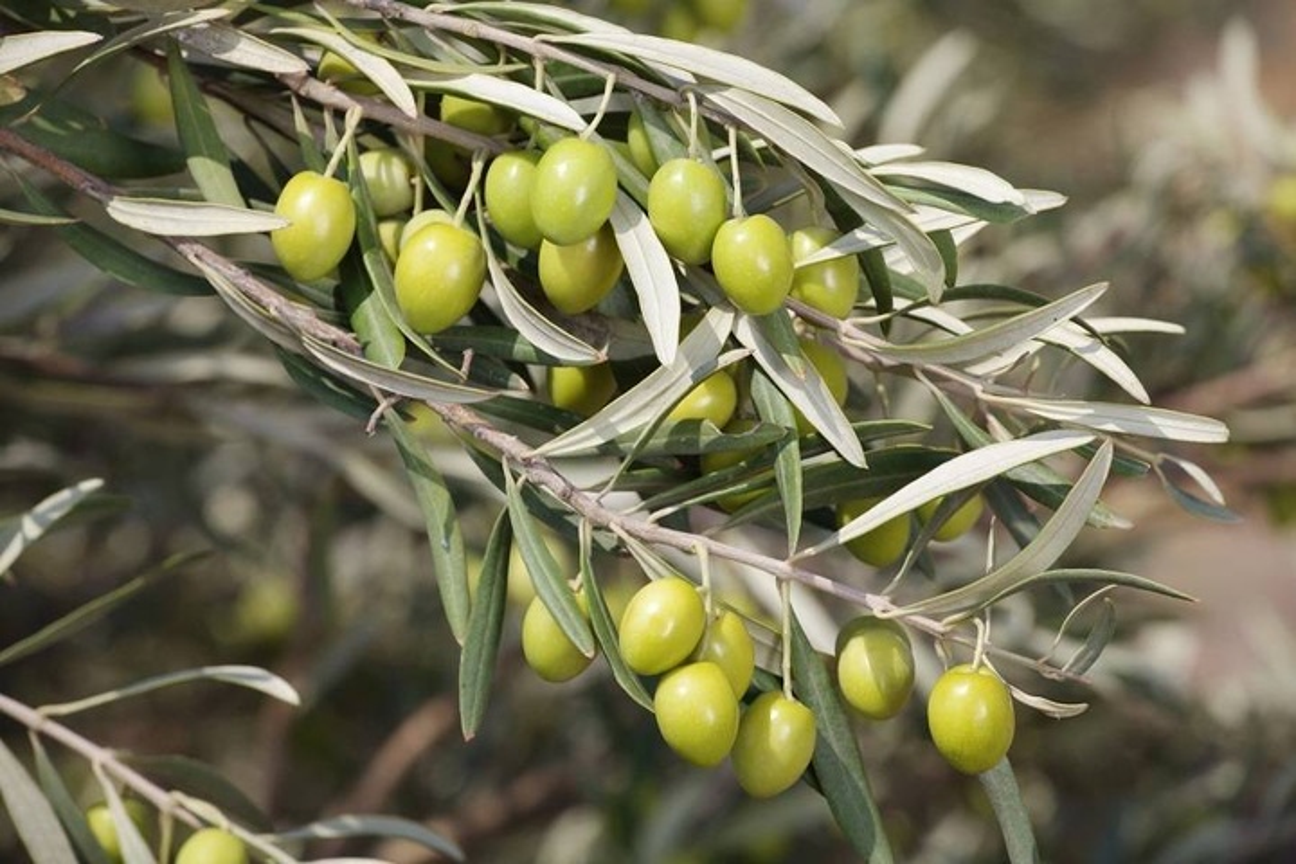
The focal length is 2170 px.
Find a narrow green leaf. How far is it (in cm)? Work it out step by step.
Position in the image: (954, 481)
Edges: (800, 557), (1088, 434)
Size in pixels = sqrt((1088 - 800)^2 + (557 - 434)^2) = 313 px
Real size: about 6.5 cm
Depth = focal length * real size / size in pixels = 2170 * 6.5 / 313 = 45.1 cm
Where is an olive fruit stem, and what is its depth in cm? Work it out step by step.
Position in the image: (787, 636)
Edges: (785, 580), (787, 697)
Size in pixels = sqrt((787 - 785)^2 + (697 - 580)^2) = 117 px
Real size: about 2.4 cm
Depth = focal length * real size / size in pixels = 2170 * 2.4 / 117 = 44.5 cm
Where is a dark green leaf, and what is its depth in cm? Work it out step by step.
Position in the image: (436, 524)
Edges: (393, 411), (461, 643)
Size in pixels = sqrt((461 - 393)^2 + (643 - 411)^2) = 242 px
Real size: about 5.4 cm
Depth = focal length * real size / size in pixels = 2170 * 5.4 / 242 = 48.4 cm
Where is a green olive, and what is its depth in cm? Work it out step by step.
Position in the image: (971, 719)
Edges: (963, 665), (980, 773)
Size in pixels = sqrt((980 - 963)^2 + (773 - 665)^2) = 109 px
Real size: about 2.2 cm
Depth = focal length * real size / size in pixels = 2170 * 2.2 / 109 = 43.8 cm
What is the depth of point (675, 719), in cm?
44.3
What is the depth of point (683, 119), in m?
0.464
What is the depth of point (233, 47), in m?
0.467
